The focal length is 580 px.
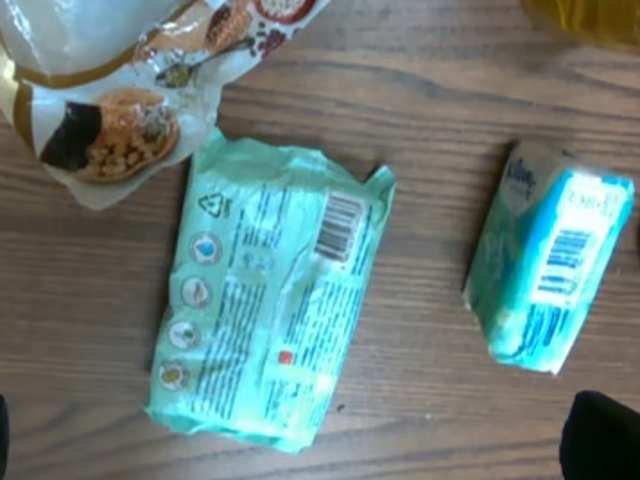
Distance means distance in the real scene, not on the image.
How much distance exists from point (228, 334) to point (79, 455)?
0.364 ft

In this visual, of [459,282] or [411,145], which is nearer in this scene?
[411,145]

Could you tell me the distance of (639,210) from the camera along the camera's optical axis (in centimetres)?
25.2

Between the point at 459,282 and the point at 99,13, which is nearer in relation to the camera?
the point at 99,13

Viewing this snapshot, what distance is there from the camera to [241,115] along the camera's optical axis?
224 mm

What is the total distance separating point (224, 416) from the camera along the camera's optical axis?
24.1 cm

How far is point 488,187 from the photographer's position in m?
0.243

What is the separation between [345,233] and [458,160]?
0.189ft

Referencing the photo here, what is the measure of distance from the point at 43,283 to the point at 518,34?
21.7 centimetres

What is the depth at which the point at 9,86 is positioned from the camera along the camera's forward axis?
17.8 cm

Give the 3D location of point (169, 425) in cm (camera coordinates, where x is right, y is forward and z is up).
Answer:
(-6.3, 24.3, -7.7)

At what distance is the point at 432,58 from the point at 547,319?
0.342ft

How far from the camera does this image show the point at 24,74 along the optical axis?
17.6 centimetres

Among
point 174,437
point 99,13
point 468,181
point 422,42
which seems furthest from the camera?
point 174,437

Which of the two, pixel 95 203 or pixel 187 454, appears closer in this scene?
pixel 95 203

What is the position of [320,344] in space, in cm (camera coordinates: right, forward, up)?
(0.0, 23.7, -4.2)

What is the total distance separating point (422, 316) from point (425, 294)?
0.035 ft

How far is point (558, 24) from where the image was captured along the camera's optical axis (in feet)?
0.661

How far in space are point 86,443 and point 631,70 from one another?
0.285 meters

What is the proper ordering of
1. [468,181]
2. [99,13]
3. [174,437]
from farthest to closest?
[174,437], [468,181], [99,13]

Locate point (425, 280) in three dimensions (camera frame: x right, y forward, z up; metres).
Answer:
(0.045, 0.256, -0.017)

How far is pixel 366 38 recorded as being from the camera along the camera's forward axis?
0.217m

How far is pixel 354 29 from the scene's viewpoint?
0.216 m
